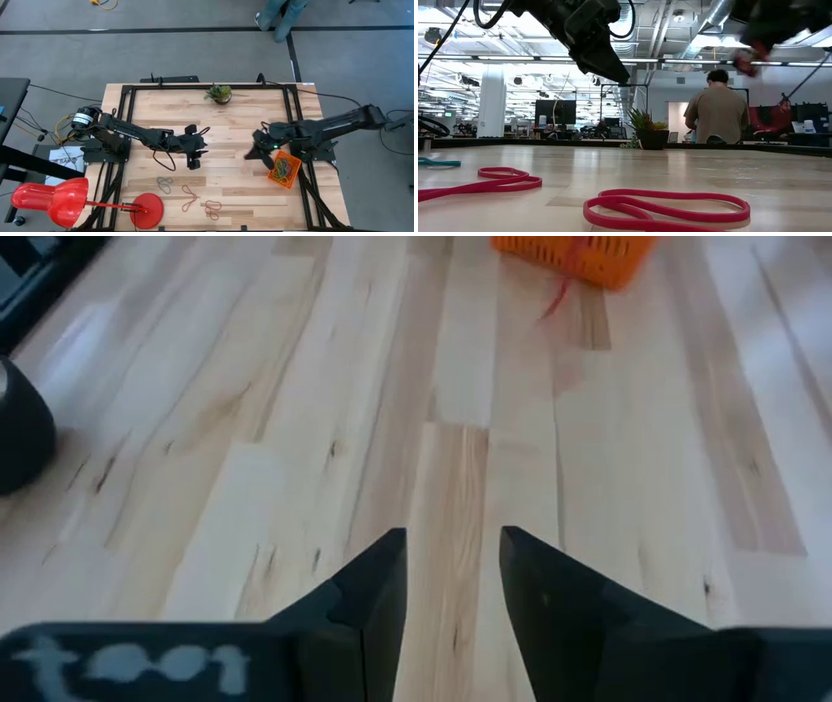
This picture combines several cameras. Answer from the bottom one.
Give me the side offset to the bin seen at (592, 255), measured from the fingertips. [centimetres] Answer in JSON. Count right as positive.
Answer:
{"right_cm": 12.8}
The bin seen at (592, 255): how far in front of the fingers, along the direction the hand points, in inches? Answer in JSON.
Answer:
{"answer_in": 11.0}
